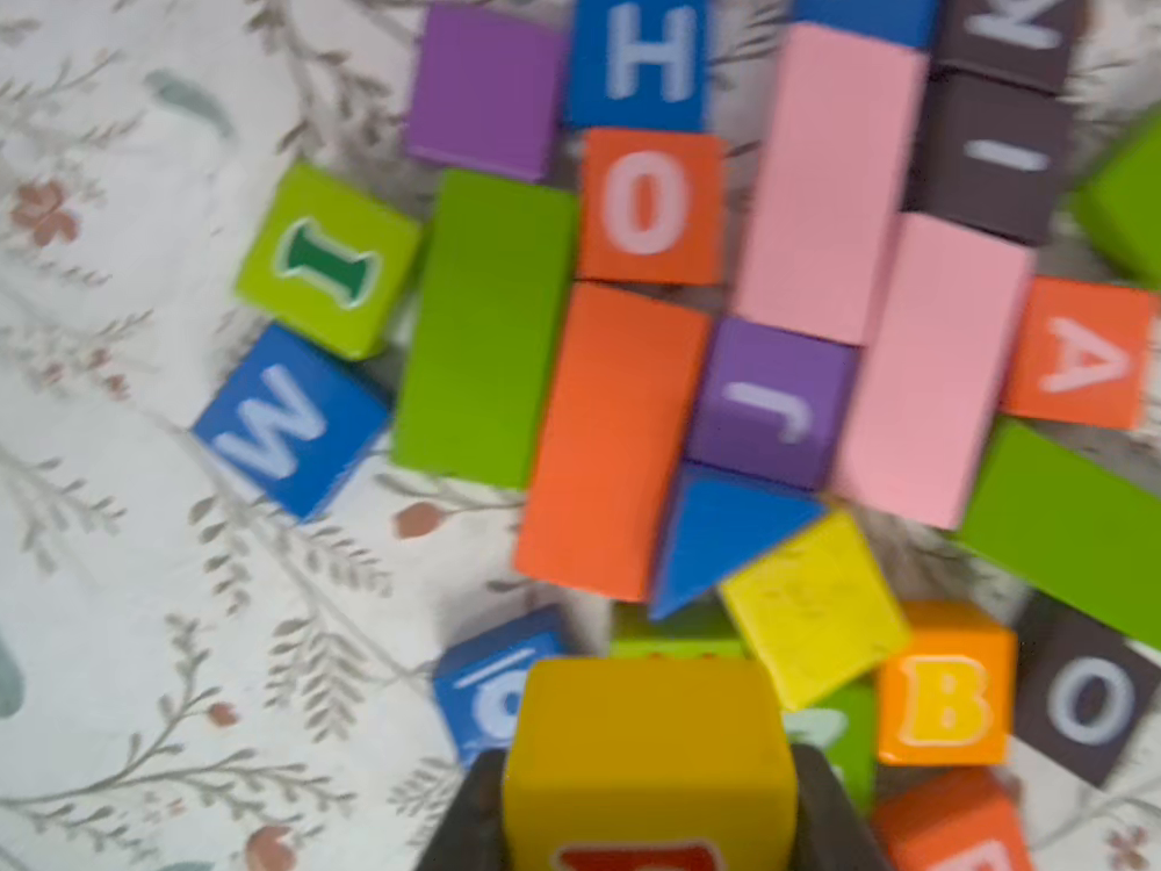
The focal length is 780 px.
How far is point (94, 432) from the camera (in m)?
0.17
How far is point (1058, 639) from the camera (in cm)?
17.7
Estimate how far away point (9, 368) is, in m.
0.17
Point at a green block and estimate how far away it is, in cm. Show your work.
Location: (500, 249)
Edge pixels: (418, 315), (556, 343)
Span in the image = sqrt((556 - 418)**2 + (343 - 315)**2) = 141 px
True span ~ 2.8 cm
Distance from the camera = focal length * true span / span in the image = 780 * 2.8 / 141 = 15.5 cm
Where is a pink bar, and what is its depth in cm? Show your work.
Location: (849, 84)
Edge pixels: (760, 170), (900, 198)
Span in the image = sqrt((900 - 760)**2 + (198 - 170)**2) = 143 px
True span ~ 3.1 cm
Distance from the camera = focal length * true span / span in the image = 780 * 3.1 / 143 = 16.9 cm
